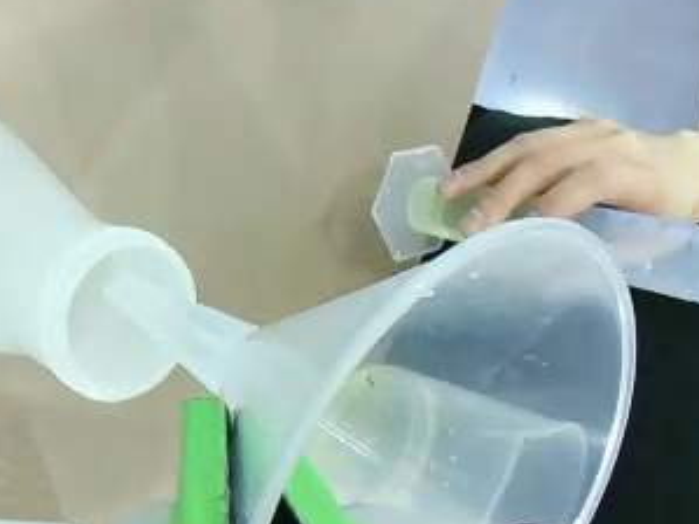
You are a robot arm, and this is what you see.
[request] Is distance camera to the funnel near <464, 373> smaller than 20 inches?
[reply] Yes.
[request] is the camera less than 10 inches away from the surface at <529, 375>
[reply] Yes.
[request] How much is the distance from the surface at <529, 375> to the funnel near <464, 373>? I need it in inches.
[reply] 0.7 inches.
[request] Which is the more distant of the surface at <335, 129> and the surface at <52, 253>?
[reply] The surface at <335, 129>.
